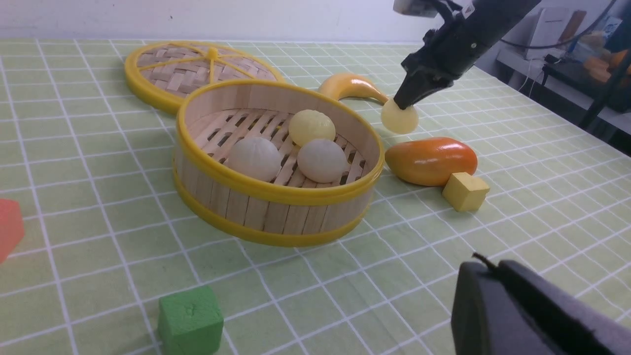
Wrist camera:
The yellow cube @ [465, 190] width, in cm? Probably around 4.9 cm.
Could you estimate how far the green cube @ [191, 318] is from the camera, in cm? Roughly 29.8 cm.
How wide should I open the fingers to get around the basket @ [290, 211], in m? 0.195 m wide.
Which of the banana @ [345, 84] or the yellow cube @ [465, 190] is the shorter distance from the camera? The yellow cube.
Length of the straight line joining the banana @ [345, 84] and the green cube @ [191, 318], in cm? roughly 48.3 cm
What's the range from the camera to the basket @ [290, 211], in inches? I'd say 15.6 in.
